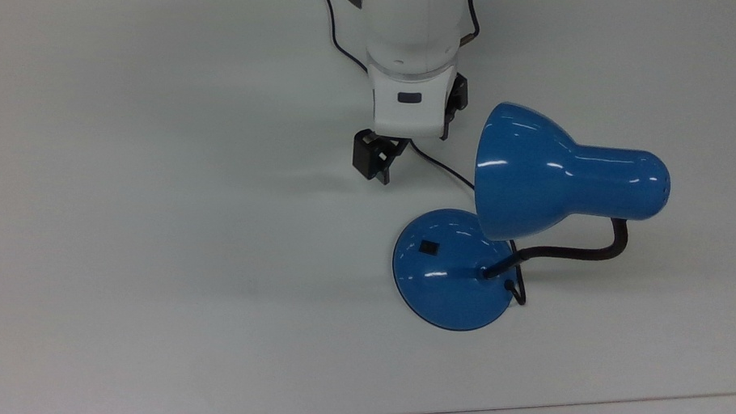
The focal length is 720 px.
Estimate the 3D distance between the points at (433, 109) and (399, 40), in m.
0.078
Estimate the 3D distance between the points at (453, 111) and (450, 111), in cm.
0.6
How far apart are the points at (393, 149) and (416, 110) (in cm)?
13.6
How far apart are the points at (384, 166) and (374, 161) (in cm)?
2.8
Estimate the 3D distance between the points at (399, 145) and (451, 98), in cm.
10.0
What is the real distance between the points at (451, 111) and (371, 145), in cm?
13.2
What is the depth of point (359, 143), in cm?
76.8
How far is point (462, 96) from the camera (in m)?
0.808
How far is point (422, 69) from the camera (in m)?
0.651
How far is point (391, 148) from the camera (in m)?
0.793
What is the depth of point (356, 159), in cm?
79.6
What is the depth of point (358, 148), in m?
0.776
